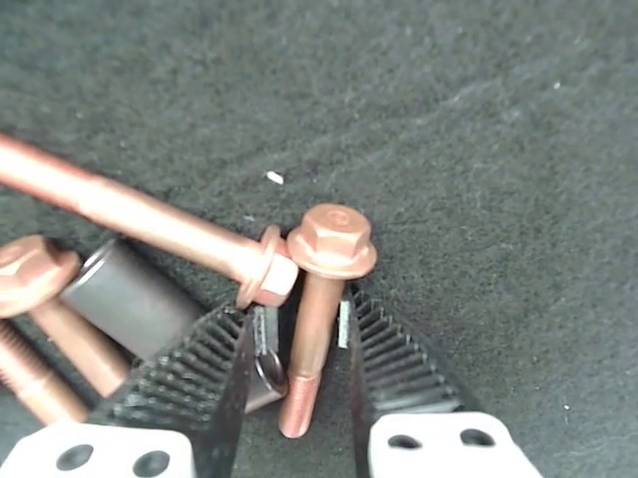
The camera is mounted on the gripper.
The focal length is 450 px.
Would you say point x=145, y=433 is behind the copper-coloured bolt at x=317, y=289, depth-wise, from the camera's view? no
For this photo, is the dark grey sleeve at x=135, y=300 or point x=53, y=459 closer to the camera? Tell me briefly. The nearer one is point x=53, y=459.
What distance separates the longer bolt at x=141, y=213 from the camera? Tell me briefly. It's about 4.8 inches away.
Along the viewing direction, how far away is point x=197, y=99? Tell me briefly. The depth is 4.7 inches.
